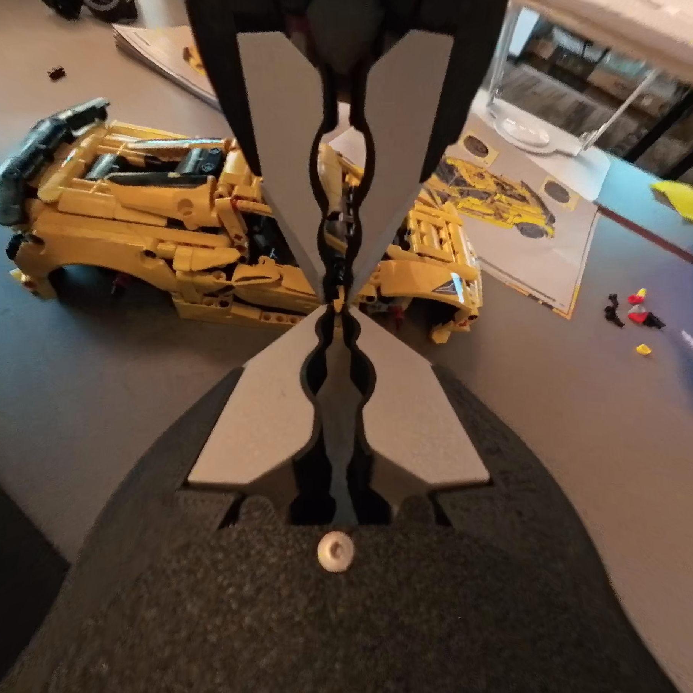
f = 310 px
- how far away is the spot at [324, 175] from the spot at [323, 98]
Give it in cm. Digits only.
= 6
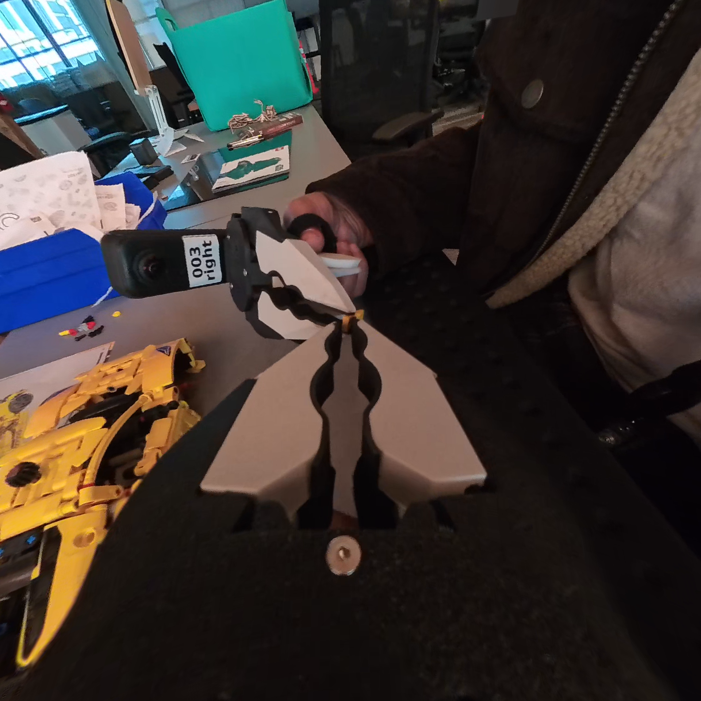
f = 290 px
- how far away is the spot at [62, 81] from the spot at [400, 203]
Give it in cm. Digits only.
= 715
